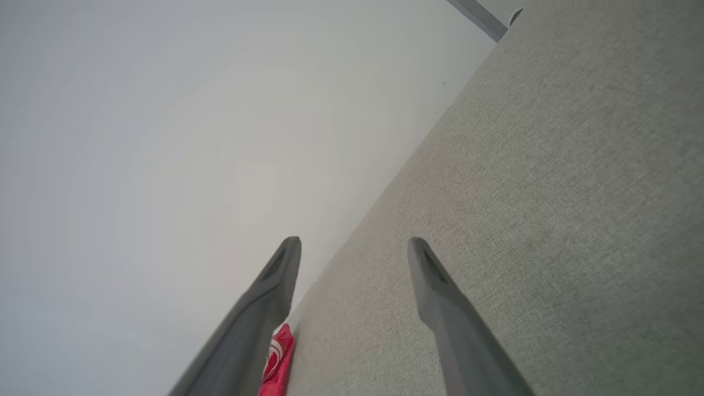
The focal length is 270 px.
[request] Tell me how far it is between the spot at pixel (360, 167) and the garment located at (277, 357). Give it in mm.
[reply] approx. 397 millimeters
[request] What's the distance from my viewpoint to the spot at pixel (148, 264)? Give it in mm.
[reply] approx. 729 millimeters
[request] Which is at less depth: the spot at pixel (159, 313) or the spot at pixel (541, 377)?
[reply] the spot at pixel (541, 377)
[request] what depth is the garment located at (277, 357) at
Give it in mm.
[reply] approx. 456 millimeters
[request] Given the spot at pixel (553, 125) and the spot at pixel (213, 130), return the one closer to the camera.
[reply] the spot at pixel (553, 125)
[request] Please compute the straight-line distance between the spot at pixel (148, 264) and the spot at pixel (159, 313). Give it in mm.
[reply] approx. 207 millimeters
